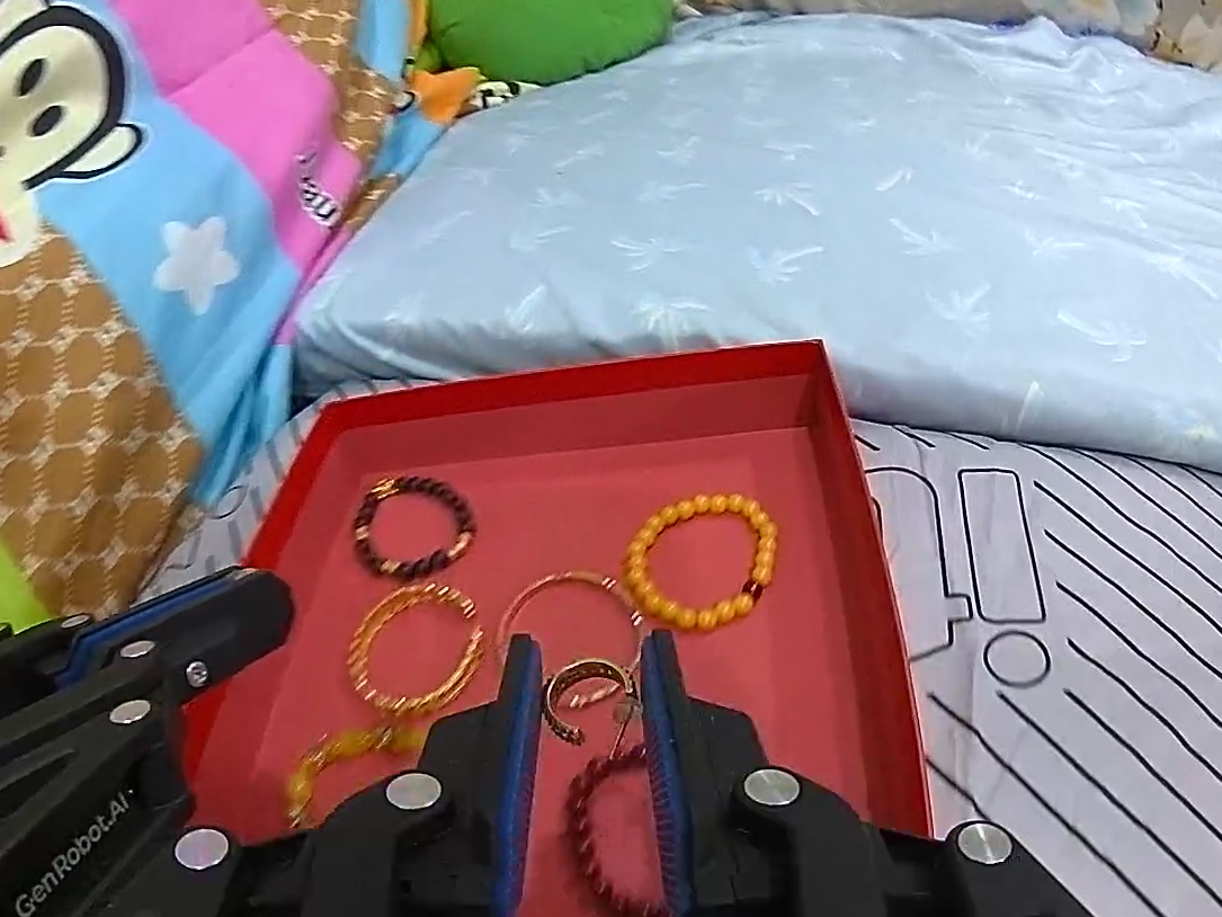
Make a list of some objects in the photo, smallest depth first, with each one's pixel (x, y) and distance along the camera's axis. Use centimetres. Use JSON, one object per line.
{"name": "gold bracelet", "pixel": [354, 744], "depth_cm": 24.0}
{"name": "yellow beaded bracelet", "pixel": [644, 595], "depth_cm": 26.3}

